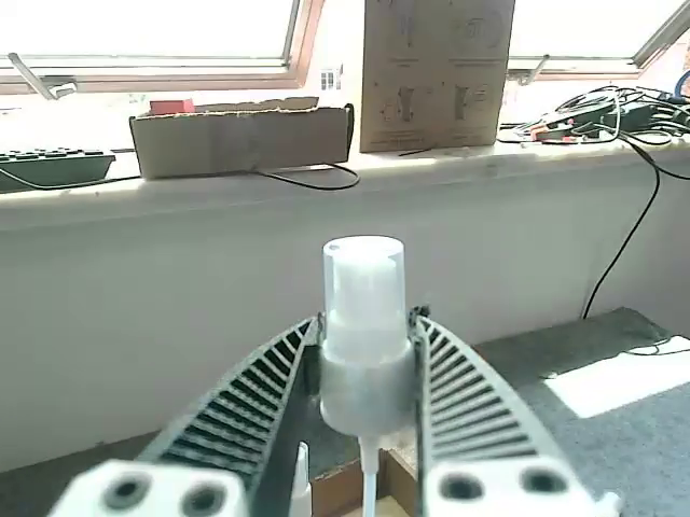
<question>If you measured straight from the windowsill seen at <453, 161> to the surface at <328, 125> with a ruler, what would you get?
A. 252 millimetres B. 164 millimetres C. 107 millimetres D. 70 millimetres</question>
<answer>B</answer>
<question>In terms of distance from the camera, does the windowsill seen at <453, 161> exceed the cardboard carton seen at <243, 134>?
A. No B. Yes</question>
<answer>B</answer>
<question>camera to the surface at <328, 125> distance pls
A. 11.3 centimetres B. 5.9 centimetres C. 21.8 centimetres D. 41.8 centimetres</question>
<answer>D</answer>
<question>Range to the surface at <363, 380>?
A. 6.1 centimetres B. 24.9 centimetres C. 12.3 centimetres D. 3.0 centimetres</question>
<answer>C</answer>
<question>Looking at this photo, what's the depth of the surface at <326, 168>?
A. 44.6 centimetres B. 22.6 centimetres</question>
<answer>A</answer>
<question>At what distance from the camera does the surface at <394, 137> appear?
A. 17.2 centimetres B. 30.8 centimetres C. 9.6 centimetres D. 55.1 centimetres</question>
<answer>D</answer>
